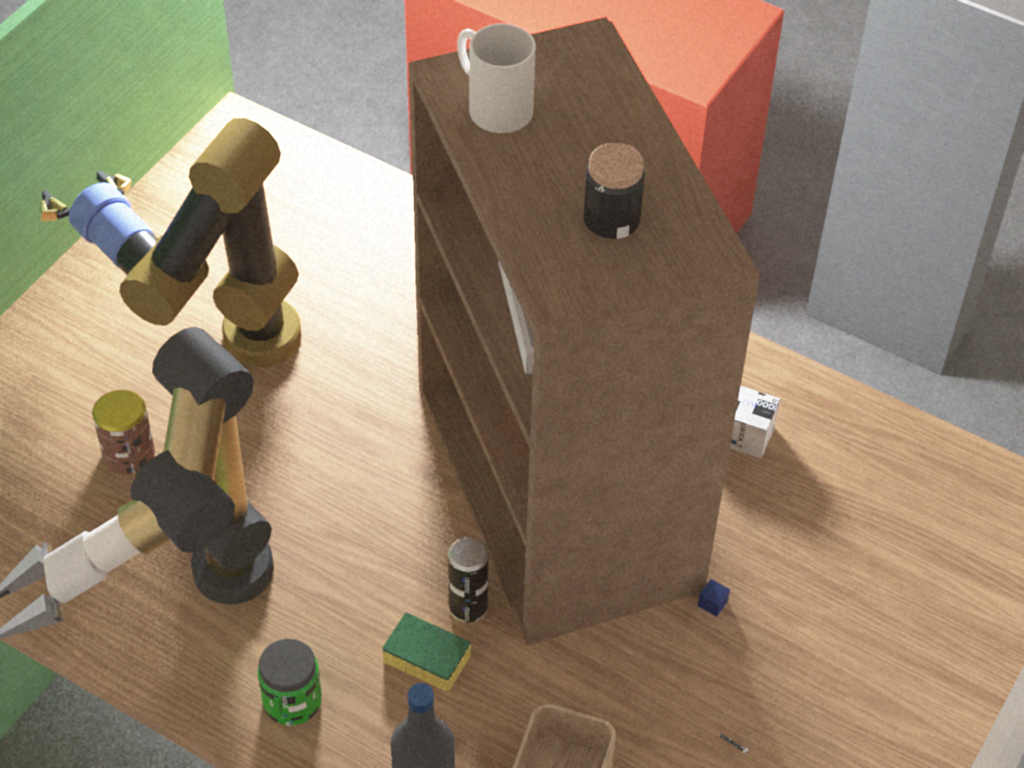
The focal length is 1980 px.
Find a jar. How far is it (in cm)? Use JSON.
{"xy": [614, 191], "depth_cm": 216.7}
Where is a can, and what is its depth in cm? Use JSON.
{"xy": [468, 579], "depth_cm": 257.5}
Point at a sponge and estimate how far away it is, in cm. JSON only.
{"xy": [426, 651], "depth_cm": 259.4}
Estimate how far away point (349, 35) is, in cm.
474.5
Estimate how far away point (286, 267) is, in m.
2.859
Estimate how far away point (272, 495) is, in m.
2.788
